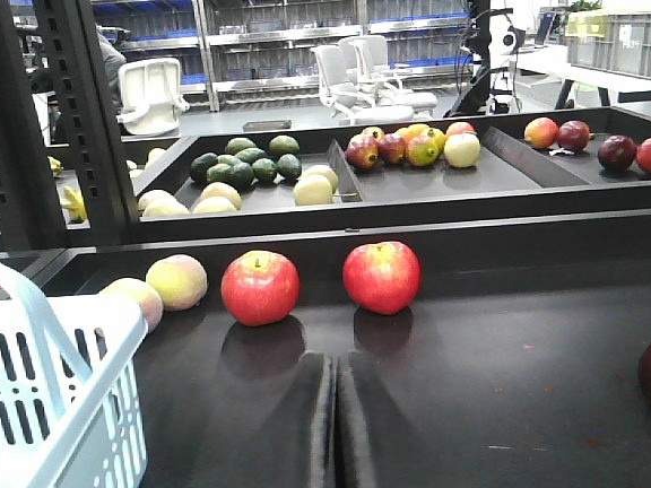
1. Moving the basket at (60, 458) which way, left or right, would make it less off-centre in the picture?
right
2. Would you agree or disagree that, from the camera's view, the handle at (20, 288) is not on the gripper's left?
disagree
